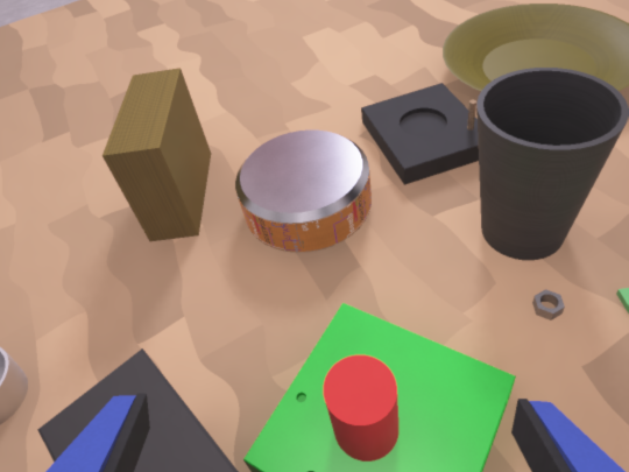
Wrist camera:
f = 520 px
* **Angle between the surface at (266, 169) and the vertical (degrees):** 90
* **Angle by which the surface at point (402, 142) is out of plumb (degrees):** 90
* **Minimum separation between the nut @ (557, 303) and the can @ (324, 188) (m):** 0.106
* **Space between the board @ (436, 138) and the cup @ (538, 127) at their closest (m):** 0.040
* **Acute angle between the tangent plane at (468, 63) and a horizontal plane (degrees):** 28
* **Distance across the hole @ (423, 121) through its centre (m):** 0.033
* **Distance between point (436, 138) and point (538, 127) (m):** 0.080
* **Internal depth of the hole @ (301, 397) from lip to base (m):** 0.003
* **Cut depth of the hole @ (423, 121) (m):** 0.004
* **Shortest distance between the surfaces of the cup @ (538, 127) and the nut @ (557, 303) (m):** 0.024
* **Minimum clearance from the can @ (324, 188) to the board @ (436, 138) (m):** 0.023
